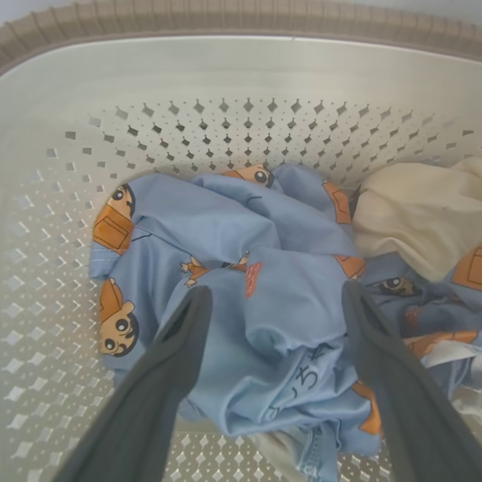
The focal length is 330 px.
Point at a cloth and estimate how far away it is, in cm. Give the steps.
Position in the image: (243, 231)
Edges: (219, 175), (242, 434)
Apparent span = sqrt((242 - 219)^2 + (434 - 175)^2) = 260 px
True span: about 14.1 cm
Depth = focal length * true span / apparent span = 330 * 14.1 / 260 = 17.9 cm
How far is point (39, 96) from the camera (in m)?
0.122
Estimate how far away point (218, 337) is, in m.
0.165
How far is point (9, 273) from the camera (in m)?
0.142
